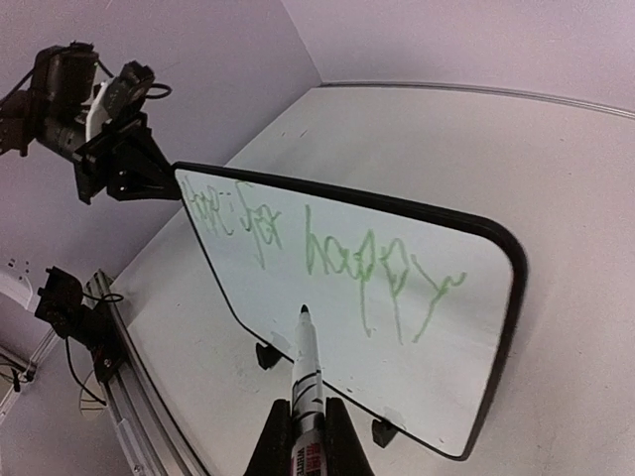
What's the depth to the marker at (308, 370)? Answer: approx. 0.103 meters
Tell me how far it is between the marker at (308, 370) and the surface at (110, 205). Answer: approx. 0.677 meters
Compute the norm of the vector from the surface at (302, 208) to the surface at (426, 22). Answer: approx. 0.574 meters
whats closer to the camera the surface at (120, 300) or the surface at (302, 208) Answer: the surface at (302, 208)
